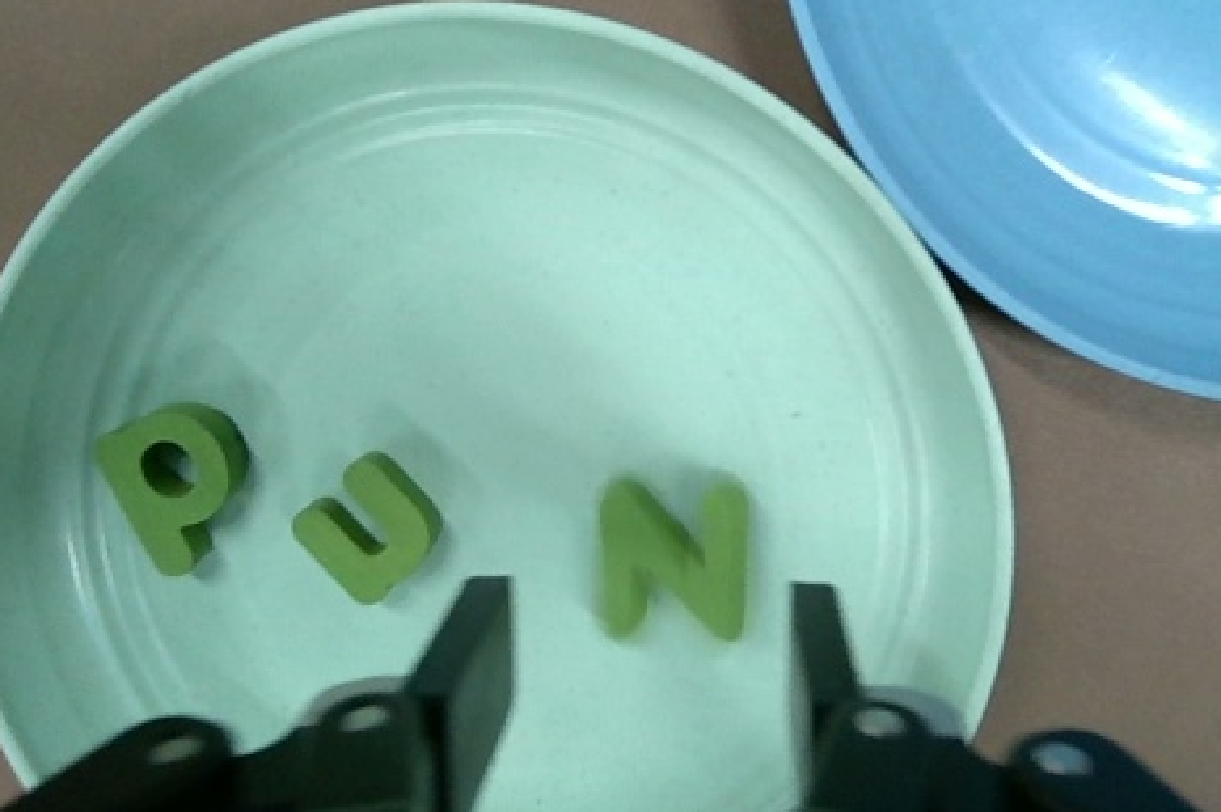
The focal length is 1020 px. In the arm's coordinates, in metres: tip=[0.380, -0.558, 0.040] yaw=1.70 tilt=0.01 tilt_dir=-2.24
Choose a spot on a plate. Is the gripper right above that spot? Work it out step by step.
Plate: at (24, 323)
Spot straight below the gripper: (661, 589)
Error right in the picture ≈ -0.117 m
Error up in the picture ≈ 0.056 m
Picture right, in the arm's axes = (cos(yaw), sin(yaw)) = (cos(1.70), sin(1.70)) = (-0.129, 0.992)
Picture up, in the arm's axes = (-sin(yaw), cos(yaw)) = (-0.992, -0.129)
Move = error right · picture right + error up · picture up = -0.117 · (-0.129, 0.992) + 0.056 · (-0.992, -0.129) = (-0.040, -0.123) m
Target = tip + move = (0.380, -0.558) + (-0.040, -0.123) = (0.340, -0.681) m
Distance to move = √((-0.040)² + (-0.123)²) = 0.129 m
Lined up (within 0.02 m)? 0.129 ≥ 0.02, so no
